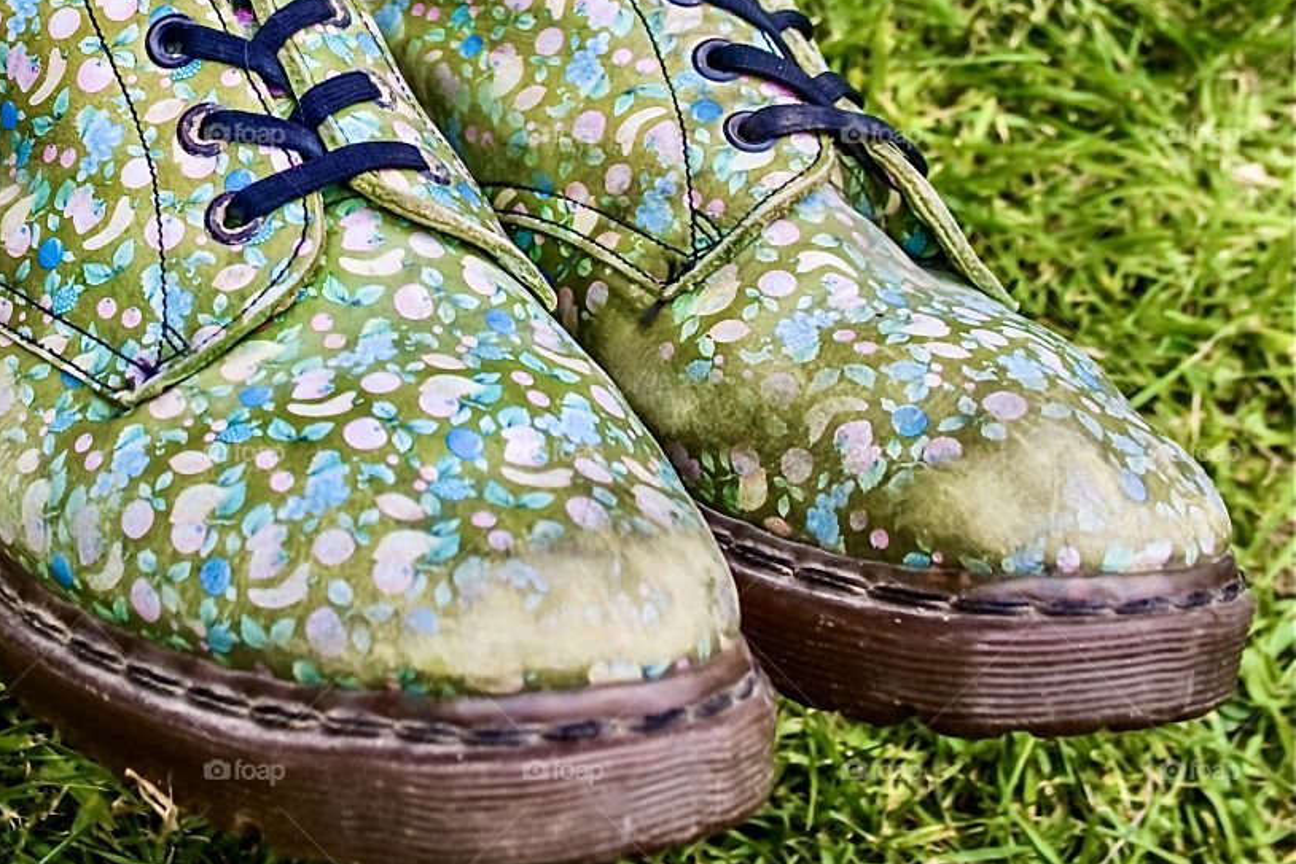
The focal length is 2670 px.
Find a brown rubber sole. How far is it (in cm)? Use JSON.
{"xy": [986, 638], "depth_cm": 44.3}
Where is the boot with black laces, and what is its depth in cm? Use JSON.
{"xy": [728, 145], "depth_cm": 49.0}
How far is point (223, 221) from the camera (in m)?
0.45
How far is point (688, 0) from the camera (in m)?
0.51
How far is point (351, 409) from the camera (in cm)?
43.1
